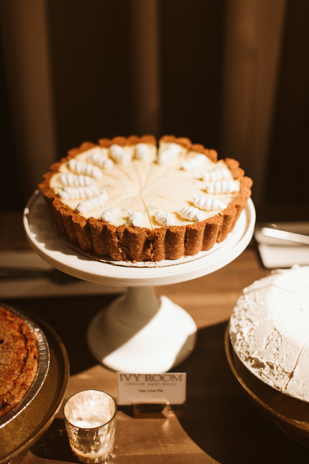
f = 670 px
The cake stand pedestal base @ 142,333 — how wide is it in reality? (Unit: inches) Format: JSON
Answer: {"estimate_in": 5.7}
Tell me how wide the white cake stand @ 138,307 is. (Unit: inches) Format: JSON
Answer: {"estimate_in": 11.4}
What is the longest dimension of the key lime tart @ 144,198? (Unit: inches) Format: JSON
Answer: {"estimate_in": 10.2}
